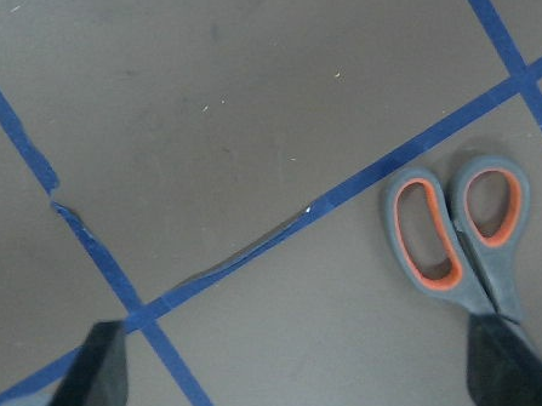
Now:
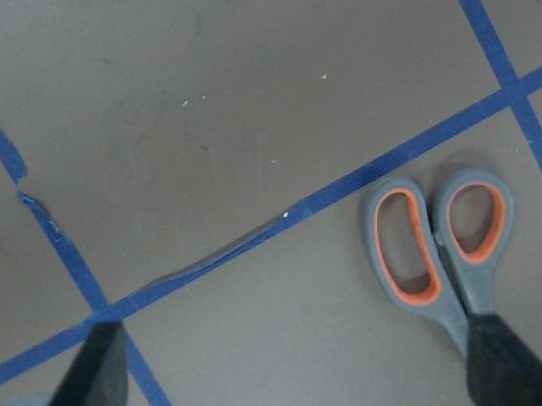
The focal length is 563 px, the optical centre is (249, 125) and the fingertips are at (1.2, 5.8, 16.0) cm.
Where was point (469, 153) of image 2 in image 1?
[483, 140]
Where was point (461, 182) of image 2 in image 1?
[476, 169]
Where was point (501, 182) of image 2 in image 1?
[515, 167]
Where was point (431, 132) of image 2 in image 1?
[444, 122]
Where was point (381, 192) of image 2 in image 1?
[399, 183]
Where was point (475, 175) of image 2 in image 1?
[490, 161]
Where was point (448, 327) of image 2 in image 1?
[471, 310]
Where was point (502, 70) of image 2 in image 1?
[510, 58]
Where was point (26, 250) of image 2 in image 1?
[62, 258]
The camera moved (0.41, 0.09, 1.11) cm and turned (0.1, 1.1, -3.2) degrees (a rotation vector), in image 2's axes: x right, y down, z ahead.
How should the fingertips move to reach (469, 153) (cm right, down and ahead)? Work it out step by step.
Same point in image 1: (483, 140)
Lens distortion: small
With the camera's turn undone = (483, 140) rotated by (-0.1, -1.1, 3.2) degrees = (469, 154)
Disparity in y = 154 − 153 = 1 px, too small to triangulate
Estimated depth ≈ 28.8 cm
Right of the camera = (x − centre x) × depth / focal length = (469 − 249) × 28.8 / 563 = 11.3 cm
Down from the camera = (y − centre y) × depth / focal length = (153 − 125) × 28.8 / 563 = 1.4 cm
Offset = (right, down, depth) − fingertips = (11.3, 1.4, 28.8) − (1.2, 5.8, 16.0) = (10.1, -4.4, 12.8) cm
Between the fingers? no
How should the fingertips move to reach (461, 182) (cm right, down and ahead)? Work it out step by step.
Same point in image 1: (476, 169)
Lens distortion: small
With the camera's turn undone = (476, 169) rotated by (-0.1, -1.1, 3.2) degrees = (461, 182)
Disparity in x = 461 − 461 = 0 px, too small to triangulate
Estimated depth ≈ 27.9 cm
Right of the camera = (x − centre x) × depth / focal length = (461 − 249) × 27.9 / 563 = 10.5 cm
Down from the camera = (y − centre y) × depth / focal length = (182 − 125) × 27.9 / 563 = 2.8 cm
Offset = (right, down, depth) − fingertips = (10.5, 2.8, 27.9) − (1.2, 5.8, 16.0) = (9.3, -3.0, 11.9) cm
Between the fingers? no
